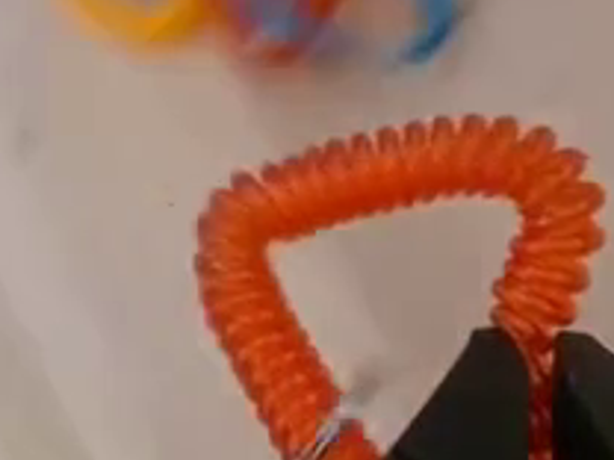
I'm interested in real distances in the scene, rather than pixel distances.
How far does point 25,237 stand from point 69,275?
19 mm

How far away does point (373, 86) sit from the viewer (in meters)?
0.253

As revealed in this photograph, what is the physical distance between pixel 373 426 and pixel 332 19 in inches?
4.22

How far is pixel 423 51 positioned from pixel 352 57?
20 mm

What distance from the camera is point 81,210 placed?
286 millimetres

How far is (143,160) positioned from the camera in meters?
0.279

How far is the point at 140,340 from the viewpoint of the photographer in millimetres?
277

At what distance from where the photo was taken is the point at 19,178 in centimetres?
29.5

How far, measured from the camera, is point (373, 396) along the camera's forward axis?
0.817 feet

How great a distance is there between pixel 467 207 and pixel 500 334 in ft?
0.465

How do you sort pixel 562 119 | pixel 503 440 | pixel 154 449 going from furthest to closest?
pixel 154 449
pixel 562 119
pixel 503 440

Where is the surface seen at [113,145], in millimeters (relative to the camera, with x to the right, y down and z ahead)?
(-53, -24, 283)

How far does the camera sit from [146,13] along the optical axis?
277 millimetres

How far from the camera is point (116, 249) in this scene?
11.07 inches

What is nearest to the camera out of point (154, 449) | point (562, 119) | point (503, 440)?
point (503, 440)

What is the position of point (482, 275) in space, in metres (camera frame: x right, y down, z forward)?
(0.045, 0.012, 0.239)

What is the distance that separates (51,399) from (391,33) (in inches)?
5.58

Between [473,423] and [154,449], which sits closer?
[473,423]

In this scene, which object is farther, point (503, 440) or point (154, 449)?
point (154, 449)

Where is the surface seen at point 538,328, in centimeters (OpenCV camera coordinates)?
(2.6, 1.1, 10.4)

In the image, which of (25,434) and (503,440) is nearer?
(503,440)

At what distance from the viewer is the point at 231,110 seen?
0.269 m
